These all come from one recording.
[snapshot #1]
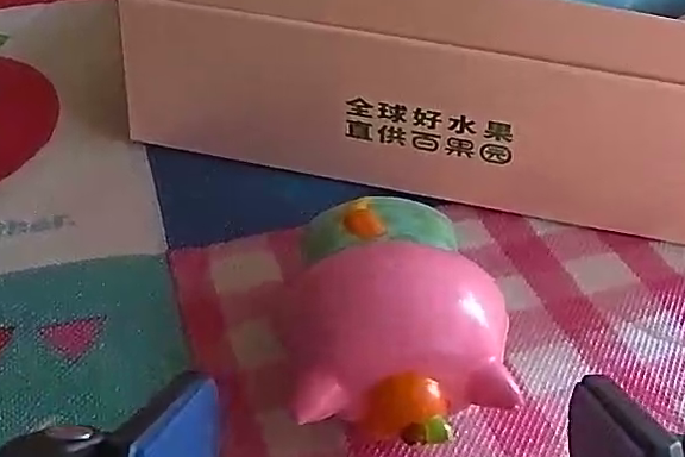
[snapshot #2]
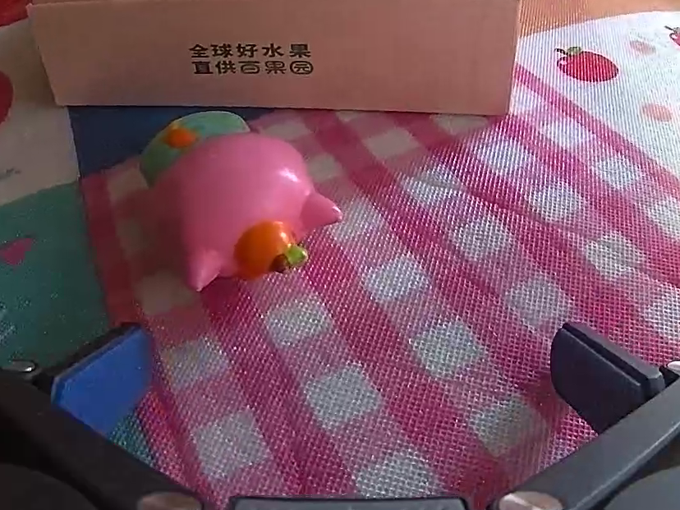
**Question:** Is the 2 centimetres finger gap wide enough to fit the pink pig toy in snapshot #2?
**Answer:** no

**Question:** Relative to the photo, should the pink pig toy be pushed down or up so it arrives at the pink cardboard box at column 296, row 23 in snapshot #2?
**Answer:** up

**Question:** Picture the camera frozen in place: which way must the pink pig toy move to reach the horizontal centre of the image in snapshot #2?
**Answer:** right

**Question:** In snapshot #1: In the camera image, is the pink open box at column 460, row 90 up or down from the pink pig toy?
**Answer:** up

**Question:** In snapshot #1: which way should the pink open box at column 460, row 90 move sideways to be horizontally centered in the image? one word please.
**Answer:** left

